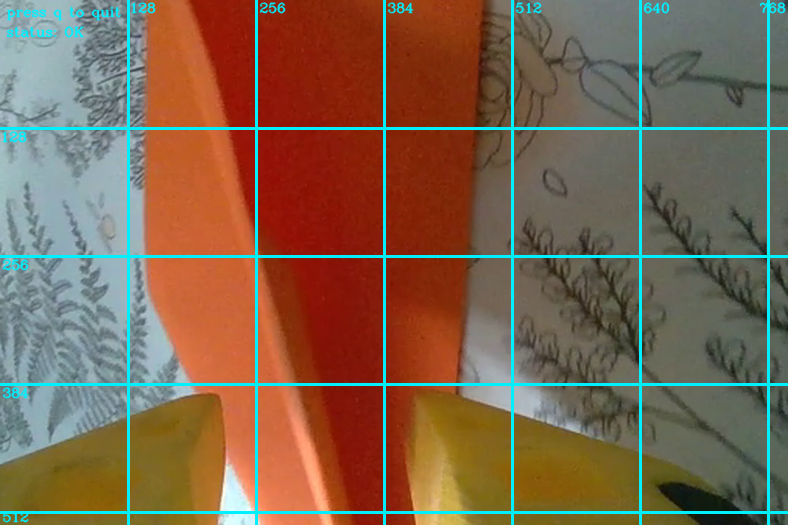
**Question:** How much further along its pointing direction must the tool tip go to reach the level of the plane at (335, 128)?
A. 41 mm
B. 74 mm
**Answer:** A.

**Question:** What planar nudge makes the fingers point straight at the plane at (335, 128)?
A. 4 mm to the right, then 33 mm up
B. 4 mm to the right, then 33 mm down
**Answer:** A.

